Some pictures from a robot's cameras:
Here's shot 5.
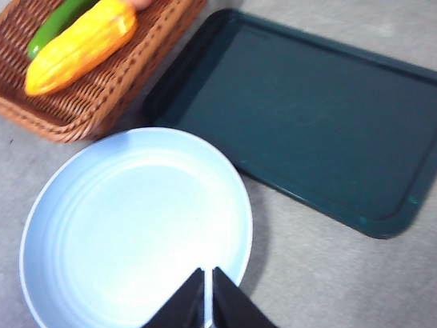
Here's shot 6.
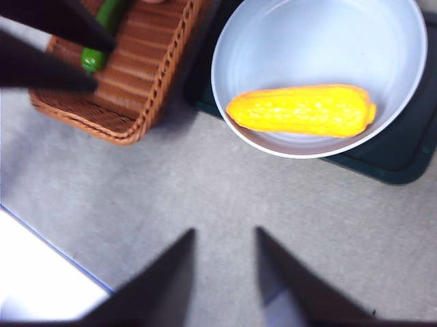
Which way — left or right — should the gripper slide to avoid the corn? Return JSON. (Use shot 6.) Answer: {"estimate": "left"}
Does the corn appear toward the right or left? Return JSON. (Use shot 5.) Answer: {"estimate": "left"}
